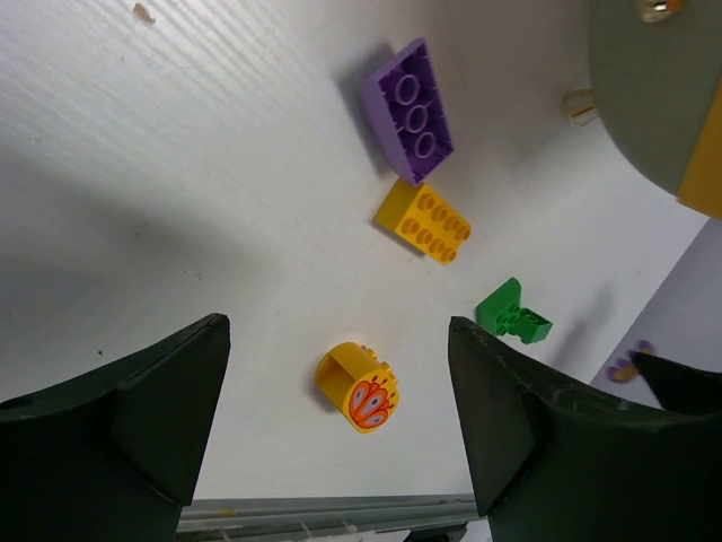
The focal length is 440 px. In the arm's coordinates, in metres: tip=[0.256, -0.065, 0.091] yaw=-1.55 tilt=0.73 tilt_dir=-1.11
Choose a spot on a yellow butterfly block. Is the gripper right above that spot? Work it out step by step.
Yellow butterfly block: pixel (359, 383)
Spot straight below the gripper: (228, 233)
Gap right in the image ≈ 0.052 m
Gap up in the image ≈ -0.109 m
Image right, in the arm's axes = (cos(yaw), sin(yaw)) = (cos(-1.55), sin(-1.55)) = (0.021, -1.000)
Image up, in the arm's axes = (-sin(yaw), cos(yaw)) = (1.000, 0.021)
Move = gap right · image right + gap up · image up = 0.052 · (0.021, -1.000) + (-0.109) · (1.000, 0.021) = (-0.108, -0.054) m
Target = tip + move = (0.256, -0.065) + (-0.108, -0.054) = (0.148, -0.119) m
Distance to move = √((-0.108)² + (-0.054)²) = 0.121 m
Lined up (within 0.02 m)? 0.121 ≥ 0.02, so no
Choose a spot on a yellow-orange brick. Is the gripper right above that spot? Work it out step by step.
Yellow-orange brick: pixel (414, 211)
Spot straight below the gripper: (228, 233)
Gap right in the image ≈ 0.099 m
Gap up in the image ≈ -0.012 m (as if seen from straight overhead; perspective puts the point's pixel above the landing spot)
Image right, in the arm's axes = (cos(yaw), sin(yaw)) = (cos(-1.55), sin(-1.55)) = (0.021, -1.000)
Image up, in the arm's axes = (-sin(yaw), cos(yaw)) = (1.000, 0.021)
Move = gap right · image right + gap up · image up = 0.099 · (0.021, -1.000) + (-0.012) · (1.000, 0.021) = (-0.010, -0.099) m
Target = tip + move = (0.256, -0.065) + (-0.010, -0.099) = (0.246, -0.164) m
Distance to move = √((-0.010)² + (-0.099)²) = 0.100 m
Lined up (within 0.02 m)? 0.100 ≥ 0.02, so no
